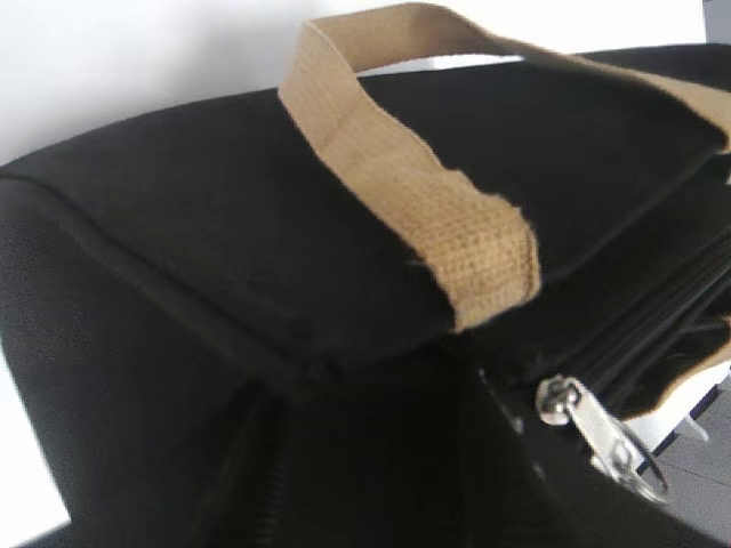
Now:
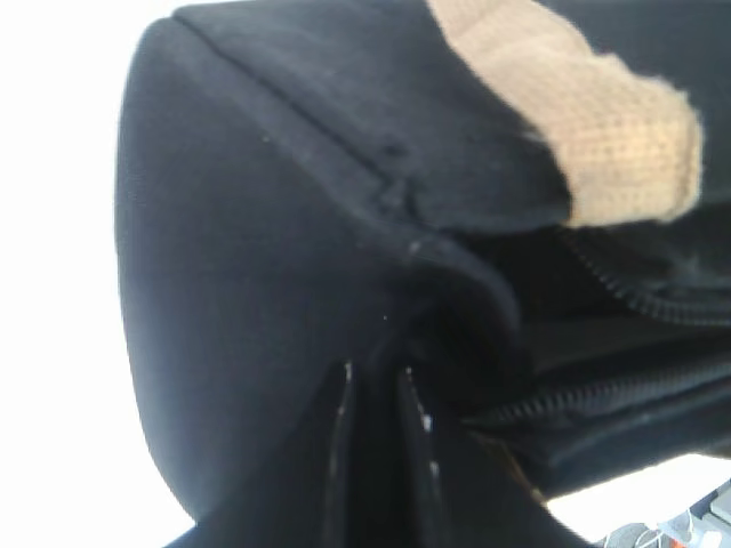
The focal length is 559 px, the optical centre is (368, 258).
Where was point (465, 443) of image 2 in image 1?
on the gripper
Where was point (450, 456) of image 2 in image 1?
on the gripper
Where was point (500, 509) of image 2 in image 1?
on the gripper
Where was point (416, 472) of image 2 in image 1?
on the gripper
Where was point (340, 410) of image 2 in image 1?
on the gripper
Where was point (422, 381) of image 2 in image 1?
on the gripper
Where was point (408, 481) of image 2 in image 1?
on the gripper
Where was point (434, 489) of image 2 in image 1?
on the gripper
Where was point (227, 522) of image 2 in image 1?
on the gripper
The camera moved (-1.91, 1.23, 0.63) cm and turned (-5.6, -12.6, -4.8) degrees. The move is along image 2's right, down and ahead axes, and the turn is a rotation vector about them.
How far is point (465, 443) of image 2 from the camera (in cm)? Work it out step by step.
In image 1: it moves with the camera, so can't triangulate
Estimated depth ≈ 8.6 cm
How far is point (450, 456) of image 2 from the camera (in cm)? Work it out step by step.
In image 1: it moves with the camera, so can't triangulate
Estimated depth ≈ 8.2 cm
